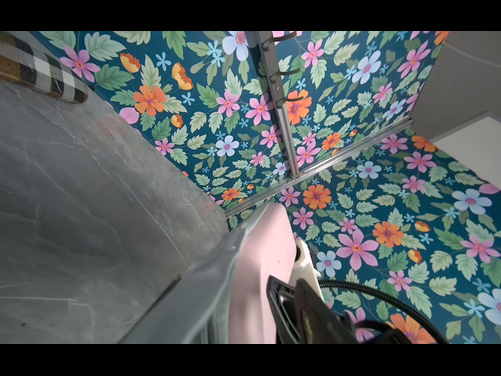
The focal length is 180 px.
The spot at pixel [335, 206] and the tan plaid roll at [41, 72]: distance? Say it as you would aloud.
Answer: Ninety centimetres.
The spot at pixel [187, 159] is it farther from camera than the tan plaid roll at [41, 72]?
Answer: Yep.
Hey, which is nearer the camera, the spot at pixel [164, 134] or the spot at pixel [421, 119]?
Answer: The spot at pixel [164, 134].
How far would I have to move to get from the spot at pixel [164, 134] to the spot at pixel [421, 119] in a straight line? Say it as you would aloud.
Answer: One hundred seven centimetres.
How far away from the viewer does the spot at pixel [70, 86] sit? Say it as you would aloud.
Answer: Twenty-nine centimetres.
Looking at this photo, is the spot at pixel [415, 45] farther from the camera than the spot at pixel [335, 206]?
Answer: Nope.
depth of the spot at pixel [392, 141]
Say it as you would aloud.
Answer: Seventy-nine centimetres.
